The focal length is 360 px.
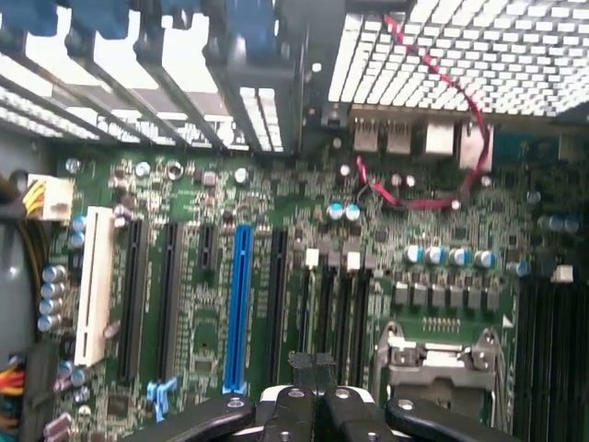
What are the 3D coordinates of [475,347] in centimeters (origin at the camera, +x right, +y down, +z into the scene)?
(10.4, 7.0, 20.5)

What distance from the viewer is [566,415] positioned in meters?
0.204

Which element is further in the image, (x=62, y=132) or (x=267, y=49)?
(x=62, y=132)

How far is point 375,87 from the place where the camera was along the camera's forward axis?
158 mm

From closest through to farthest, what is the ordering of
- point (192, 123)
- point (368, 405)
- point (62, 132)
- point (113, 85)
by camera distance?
point (368, 405), point (113, 85), point (192, 123), point (62, 132)

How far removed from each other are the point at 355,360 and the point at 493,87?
0.504ft

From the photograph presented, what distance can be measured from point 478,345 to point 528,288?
0.144 feet

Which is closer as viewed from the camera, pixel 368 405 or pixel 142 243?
pixel 368 405

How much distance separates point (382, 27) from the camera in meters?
0.112

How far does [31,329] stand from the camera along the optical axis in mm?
208

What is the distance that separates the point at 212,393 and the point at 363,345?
9.2 centimetres

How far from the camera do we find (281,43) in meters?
0.103

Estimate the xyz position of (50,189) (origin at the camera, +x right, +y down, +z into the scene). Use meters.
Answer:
(-0.131, -0.019, 0.193)

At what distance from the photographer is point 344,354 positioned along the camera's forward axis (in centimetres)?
20.6

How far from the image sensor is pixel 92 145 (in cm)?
21.4

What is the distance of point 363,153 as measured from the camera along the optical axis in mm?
206

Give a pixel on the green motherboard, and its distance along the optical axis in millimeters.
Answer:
[305,231], 211 millimeters

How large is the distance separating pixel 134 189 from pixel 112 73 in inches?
4.16
